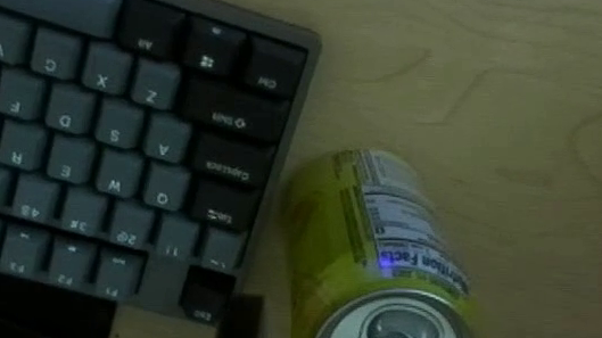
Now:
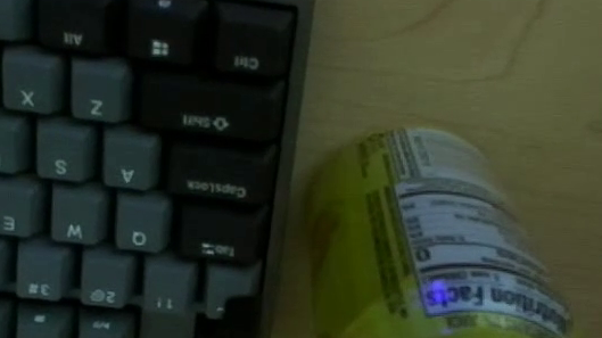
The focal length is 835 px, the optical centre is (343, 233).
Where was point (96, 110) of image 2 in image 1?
[150, 98]
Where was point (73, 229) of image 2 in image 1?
[114, 183]
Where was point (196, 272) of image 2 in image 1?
[199, 231]
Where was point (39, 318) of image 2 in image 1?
[72, 248]
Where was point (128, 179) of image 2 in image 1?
[162, 152]
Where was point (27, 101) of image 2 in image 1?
[101, 83]
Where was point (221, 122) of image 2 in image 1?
[240, 122]
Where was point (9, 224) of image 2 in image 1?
[66, 172]
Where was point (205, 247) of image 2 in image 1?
[210, 213]
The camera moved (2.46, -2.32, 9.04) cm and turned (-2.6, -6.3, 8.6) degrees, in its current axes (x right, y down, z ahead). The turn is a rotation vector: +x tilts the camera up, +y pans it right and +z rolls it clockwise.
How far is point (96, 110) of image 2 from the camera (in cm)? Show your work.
In image 1: (150, 98)
Lens distortion: small
Corrected for the turn = (150, 98) rotated by (2.6, 6.3, -8.6) degrees = (223, 85)
Parallax in x = 223 - 96 = 127 px
Pixels from centre = 223 - 343 = -120 px
Depth = (focal length × move right - pixels from centre × move ahead) / parallax = (835 × 2.46 - (-120) × 9.04) / 127 = (2054.1 - (-1084.8)) / 127 = 3138.9 / 127 = 24.7 cm
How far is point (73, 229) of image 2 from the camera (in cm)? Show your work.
In image 1: (114, 183)
Lens distortion: small
Corrected for the turn = (114, 183) rotated by (2.6, 6.3, -8.6) degrees = (202, 174)
Parallax in x = 202 - 73 = 129 px
Pixels from centre = 202 - 343 = -141 px
Depth = (focal length × move right - pixels from centre × move ahead) / parallax = (835 × 2.46 - (-141) × 9.04) / 129 = (2054.1 - (-1274.64)) / 129 = 3328.74 / 129 = 25.8 cm
